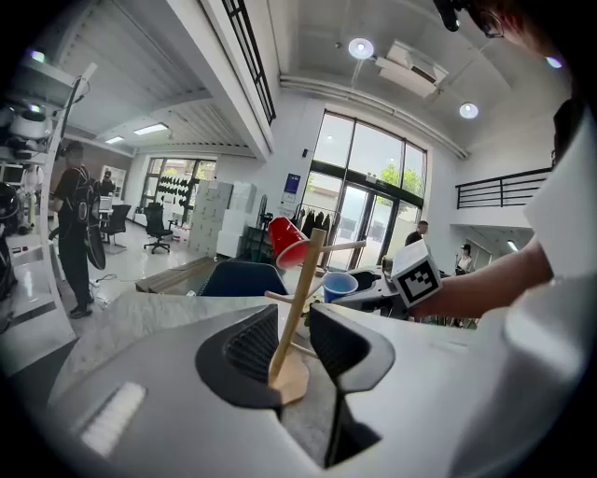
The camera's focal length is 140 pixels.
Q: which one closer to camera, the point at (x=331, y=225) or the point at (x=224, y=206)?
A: The point at (x=224, y=206).
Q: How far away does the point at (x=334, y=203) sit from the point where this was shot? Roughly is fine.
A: 3.5 meters.
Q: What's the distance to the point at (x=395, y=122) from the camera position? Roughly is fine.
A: 2.9 meters.
